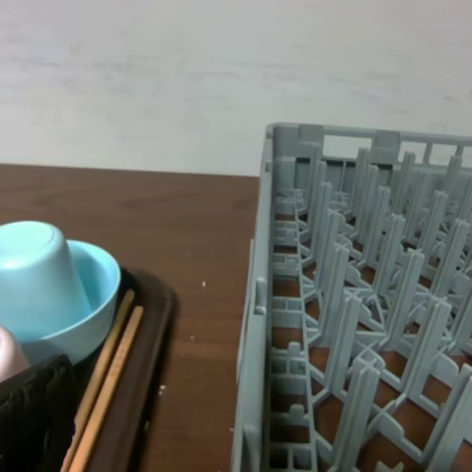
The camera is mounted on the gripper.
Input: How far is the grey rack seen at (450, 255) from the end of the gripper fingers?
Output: ~29.4 cm.
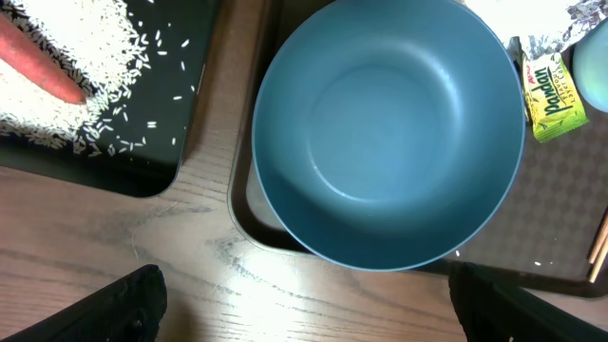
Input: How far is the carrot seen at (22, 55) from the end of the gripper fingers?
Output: ~24.9 cm.
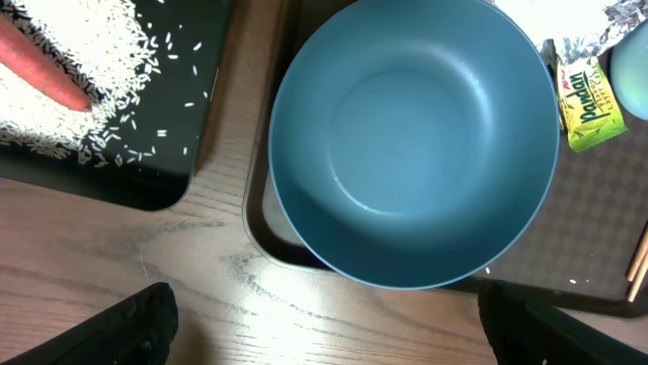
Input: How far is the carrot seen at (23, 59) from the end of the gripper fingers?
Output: ~24.9 cm.
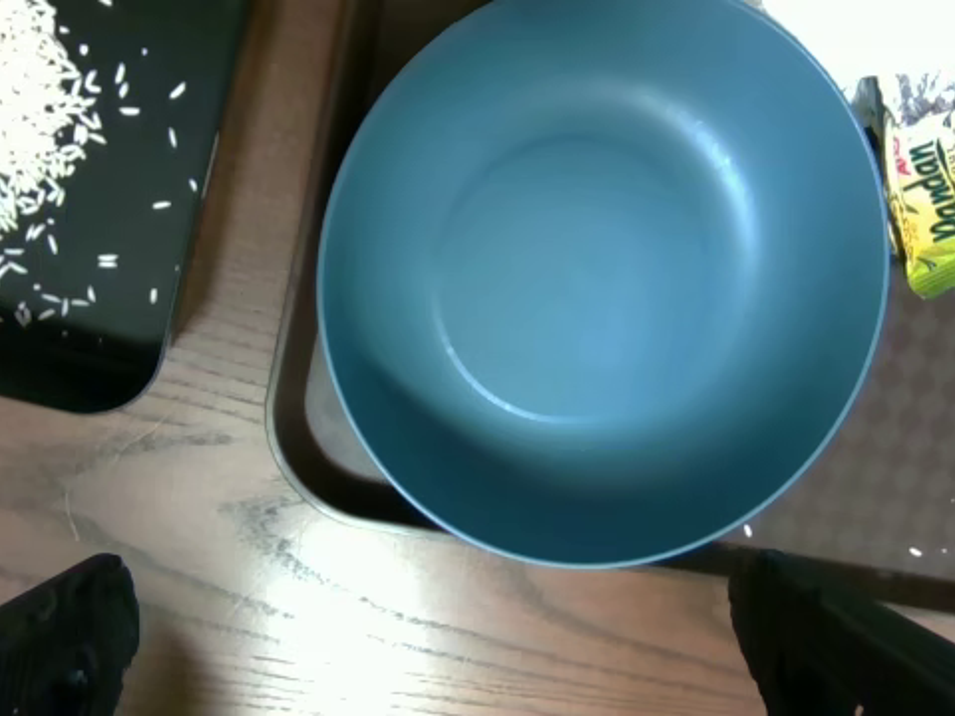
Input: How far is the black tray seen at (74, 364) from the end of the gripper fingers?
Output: ~20.8 cm.
